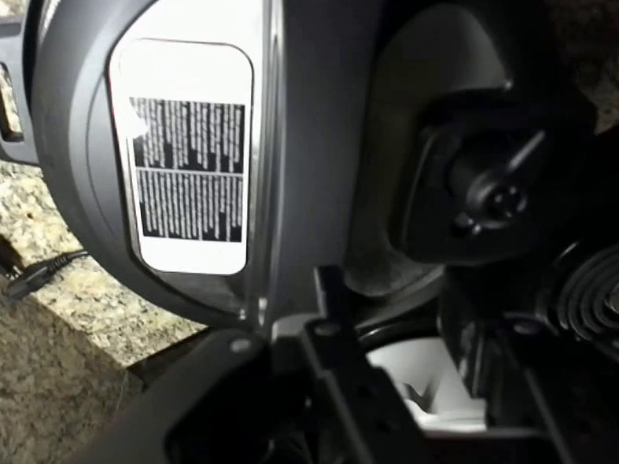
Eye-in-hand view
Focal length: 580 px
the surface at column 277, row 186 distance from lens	18.8 centimeters.
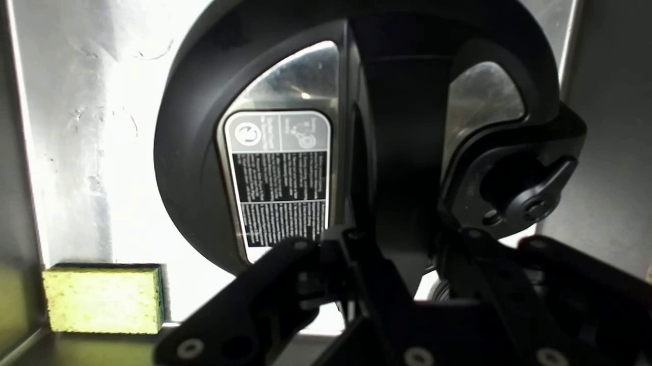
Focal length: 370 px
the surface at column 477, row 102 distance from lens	16.7 centimeters.
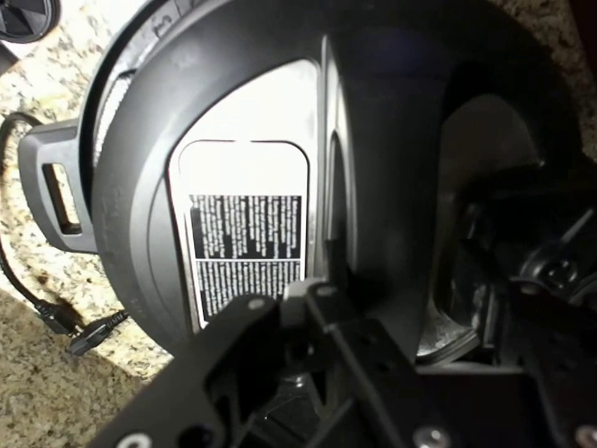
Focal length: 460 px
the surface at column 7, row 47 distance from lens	50.3 centimeters.
